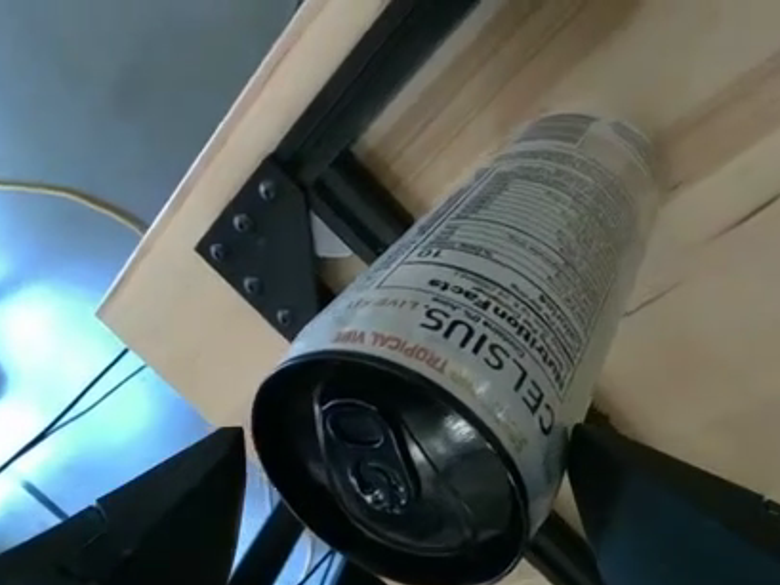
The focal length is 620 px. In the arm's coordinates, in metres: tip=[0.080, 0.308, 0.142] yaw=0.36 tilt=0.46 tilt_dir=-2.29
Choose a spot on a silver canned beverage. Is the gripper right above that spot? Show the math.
Silver canned beverage: at (422, 399)
Going straight down, the gripper lands at: (414, 456)
Offset right in the image: about 0.002 m
Offset up in the image: about 0.017 m
Image right, in the arm's axes = (cos(yaw), sin(yaw)) = (cos(0.36), sin(0.36)) = (0.936, 0.352)
Image up, in the arm's axes = (-sin(yaw), cos(yaw)) = (-0.352, 0.936)
Move = offset right * image right + offset up * image up = 0.002 * (0.936, 0.352) + 0.017 * (-0.352, 0.936) = (-0.004, 0.017) m
Target = tip + move = (0.080, 0.308) + (-0.004, 0.017) = (0.076, 0.325) m
Length of the move = sqrt((-0.004)^2 + 0.017^2) = 0.017 m
Lined up (within 0.02 m)? 0.017 < 0.02, so yes
